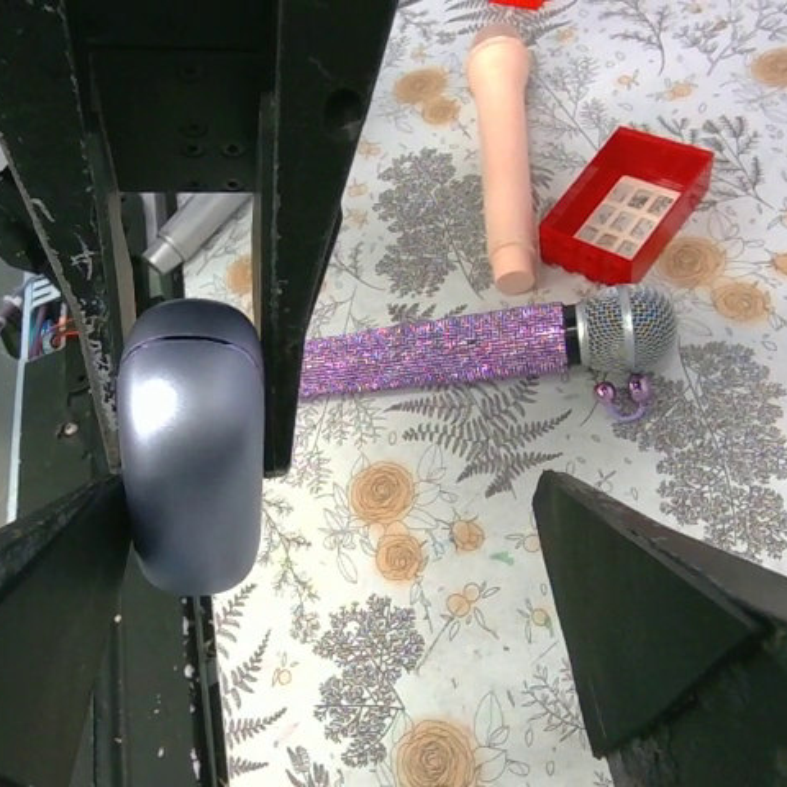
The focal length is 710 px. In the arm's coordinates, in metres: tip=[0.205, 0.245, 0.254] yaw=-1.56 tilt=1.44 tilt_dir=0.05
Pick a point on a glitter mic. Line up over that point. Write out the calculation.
Glitter mic: at (491, 351)
Where the gripper would land: (481, 691)
Offset right in the image ≈ 0.029 m
Offset up in the image ≈ 0.174 m
Image right, in the arm's axes = (cos(yaw), sin(yaw)) = (cos(-1.56), sin(-1.56)) = (0.011, -1.000)
Image up, in the arm's axes = (-sin(yaw), cos(yaw)) = (1.000, 0.011)
Move = offset right × image right + offset up × image up = 0.029 × (0.011, -1.000) + 0.174 × (1.000, 0.011) = (0.174, -0.027) m
Target = tip + move = (0.205, 0.245) + (0.174, -0.027) = (0.379, 0.218) m
Length of the move = √(0.174² + (-0.027)²) = 0.176 m
Lined up to begin with (within 0.02 m)? 0.176 ≥ 0.02, so no
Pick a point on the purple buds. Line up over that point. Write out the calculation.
Purple buds: at (620, 395)
Where the gripper would land: (481, 691)
Offset right in the image ≈ 0.097 m
Offset up in the image ≈ 0.153 m
Image right, in the arm's axes = (cos(yaw), sin(yaw)) = (cos(-1.56), sin(-1.56)) = (0.011, -1.000)
Image up, in the arm's axes = (-sin(yaw), cos(yaw)) = (1.000, 0.011)
Move = offset right × image right + offset up × image up = 0.097 × (0.011, -1.000) + 0.153 × (1.000, 0.011) = (0.154, -0.095) m
Target = tip + move = (0.205, 0.245) + (0.154, -0.095) = (0.359, 0.150) m
Length of the move = √(0.154² + (-0.095)²) = 0.181 m
Lined up to begin with (within 0.02 m)? 0.181 ≥ 0.02, so no
